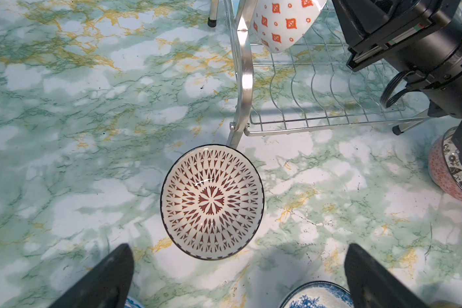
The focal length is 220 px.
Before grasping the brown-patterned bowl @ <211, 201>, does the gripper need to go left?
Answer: yes
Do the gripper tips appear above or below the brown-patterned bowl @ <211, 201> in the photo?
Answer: below
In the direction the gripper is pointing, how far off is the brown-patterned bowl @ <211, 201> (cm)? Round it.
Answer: 15 centimeters
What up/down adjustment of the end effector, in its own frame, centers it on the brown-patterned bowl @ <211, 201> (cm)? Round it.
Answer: 12 centimeters down
